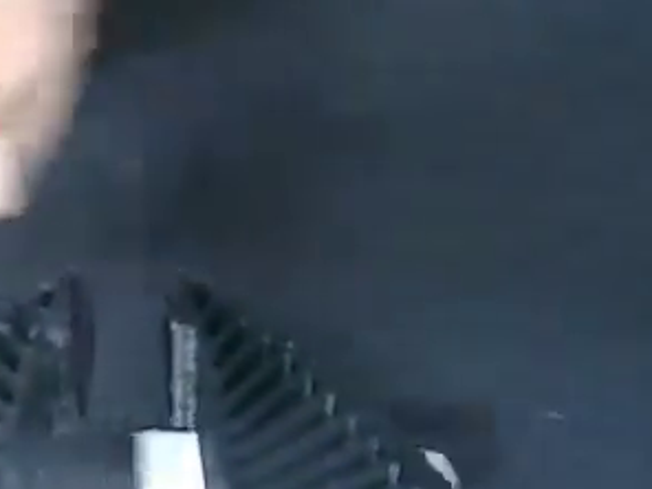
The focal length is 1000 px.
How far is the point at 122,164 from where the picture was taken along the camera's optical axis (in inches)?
5.20

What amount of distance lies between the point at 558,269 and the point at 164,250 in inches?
2.11

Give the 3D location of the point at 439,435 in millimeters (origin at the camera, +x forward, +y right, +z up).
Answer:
(151, 16, -27)

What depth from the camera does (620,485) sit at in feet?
0.512

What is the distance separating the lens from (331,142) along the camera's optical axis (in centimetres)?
13.4

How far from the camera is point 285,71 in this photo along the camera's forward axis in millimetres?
130

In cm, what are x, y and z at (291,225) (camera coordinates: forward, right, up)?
(13.8, -0.5, 0.3)

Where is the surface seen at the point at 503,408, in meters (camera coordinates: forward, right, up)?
(0.150, 0.025, -0.023)

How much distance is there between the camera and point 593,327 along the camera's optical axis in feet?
0.482

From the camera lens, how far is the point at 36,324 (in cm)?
11.3

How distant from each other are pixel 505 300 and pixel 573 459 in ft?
0.089

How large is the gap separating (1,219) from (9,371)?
0.033m

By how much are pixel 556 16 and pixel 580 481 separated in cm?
6.8

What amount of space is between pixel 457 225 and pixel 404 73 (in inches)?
0.88

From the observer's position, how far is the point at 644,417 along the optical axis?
153 millimetres

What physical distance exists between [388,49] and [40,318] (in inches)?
2.19

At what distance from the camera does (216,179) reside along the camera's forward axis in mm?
134

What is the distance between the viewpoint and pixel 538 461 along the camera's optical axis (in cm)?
15.4
